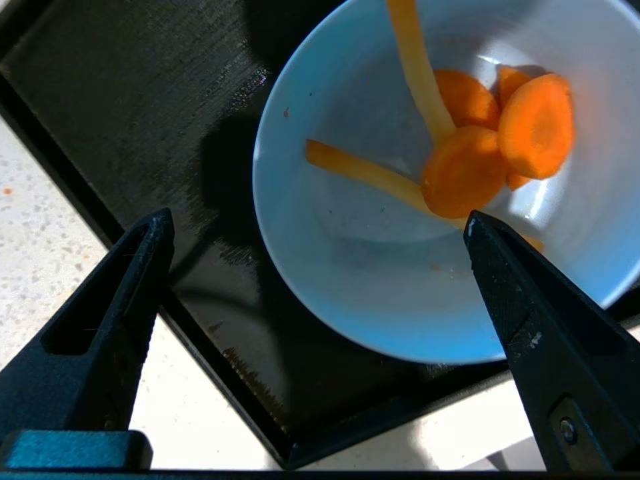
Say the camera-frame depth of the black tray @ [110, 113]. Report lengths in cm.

around 17.6 cm

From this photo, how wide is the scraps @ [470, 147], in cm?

around 2.8 cm

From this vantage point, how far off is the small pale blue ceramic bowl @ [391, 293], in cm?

around 17.1 cm

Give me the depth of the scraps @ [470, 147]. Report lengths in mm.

around 136 mm

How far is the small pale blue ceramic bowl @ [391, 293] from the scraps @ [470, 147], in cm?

around 6.3 cm

